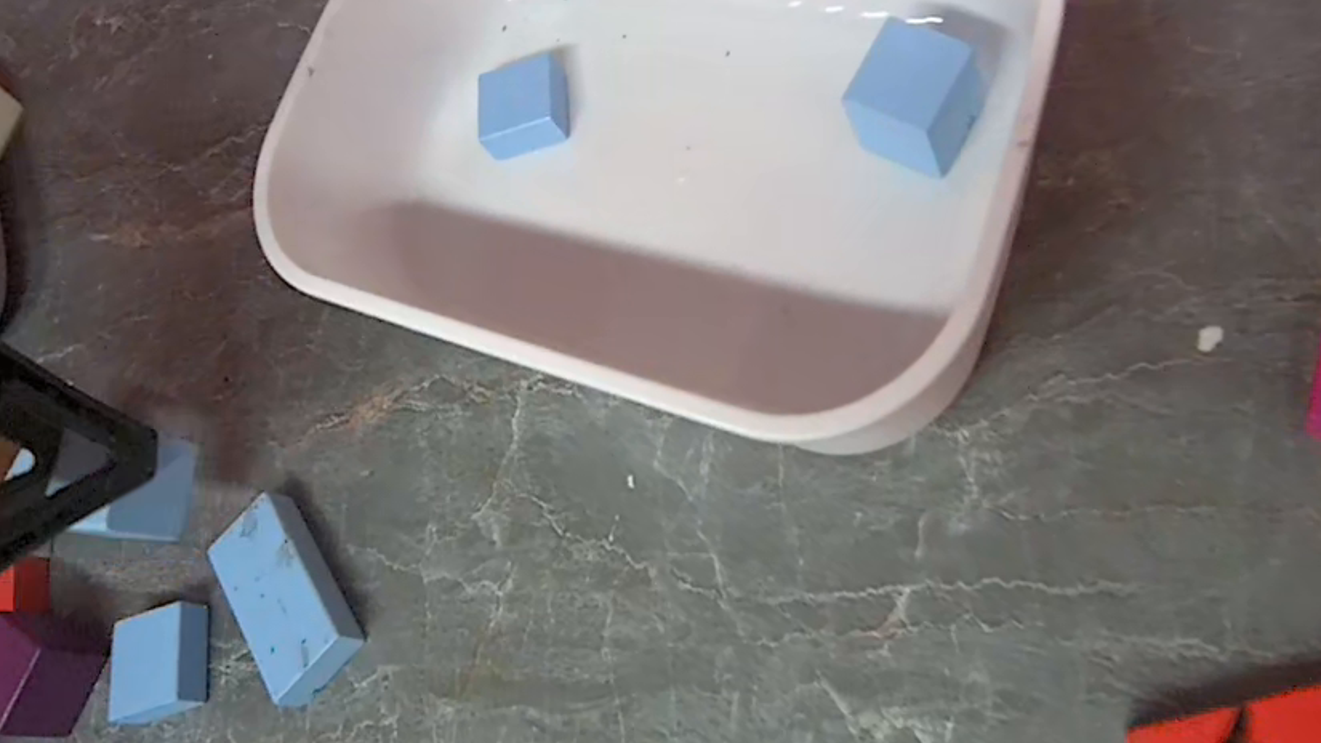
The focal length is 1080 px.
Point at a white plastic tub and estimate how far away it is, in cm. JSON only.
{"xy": [705, 260], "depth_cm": 35.5}
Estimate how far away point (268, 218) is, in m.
0.350
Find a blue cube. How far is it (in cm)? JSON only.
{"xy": [919, 87], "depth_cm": 31.7}
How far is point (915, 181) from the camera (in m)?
0.337
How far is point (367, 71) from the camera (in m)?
0.393
